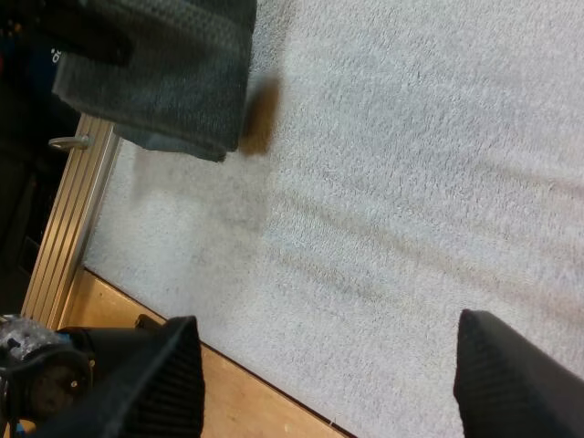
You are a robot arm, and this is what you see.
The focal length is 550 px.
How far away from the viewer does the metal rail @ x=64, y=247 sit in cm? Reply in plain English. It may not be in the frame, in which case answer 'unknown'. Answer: That's 70.6 cm.
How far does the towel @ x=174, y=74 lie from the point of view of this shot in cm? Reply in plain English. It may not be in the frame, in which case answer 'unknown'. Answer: I'd estimate 44.6 cm.
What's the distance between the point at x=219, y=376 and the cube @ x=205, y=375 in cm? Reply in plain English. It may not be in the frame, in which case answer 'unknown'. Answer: unknown
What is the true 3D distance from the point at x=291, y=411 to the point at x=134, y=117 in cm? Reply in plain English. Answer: Close to 26.6 cm.
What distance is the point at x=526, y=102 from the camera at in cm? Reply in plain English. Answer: The depth is 36.6 cm.
